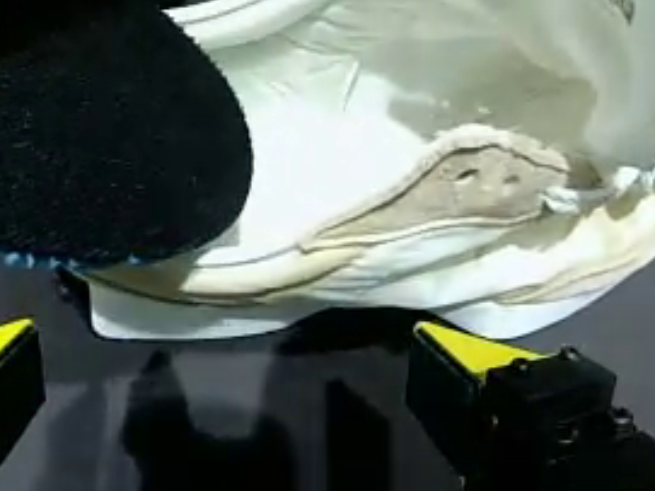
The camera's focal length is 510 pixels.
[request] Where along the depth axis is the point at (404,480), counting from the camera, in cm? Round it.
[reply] 18 cm
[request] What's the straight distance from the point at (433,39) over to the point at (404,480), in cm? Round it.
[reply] 16 cm
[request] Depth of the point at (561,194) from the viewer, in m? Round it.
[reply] 0.12 m
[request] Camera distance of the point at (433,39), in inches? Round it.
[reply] 6 in
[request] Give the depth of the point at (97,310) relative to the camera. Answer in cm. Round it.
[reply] 18 cm
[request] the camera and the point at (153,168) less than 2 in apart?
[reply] no
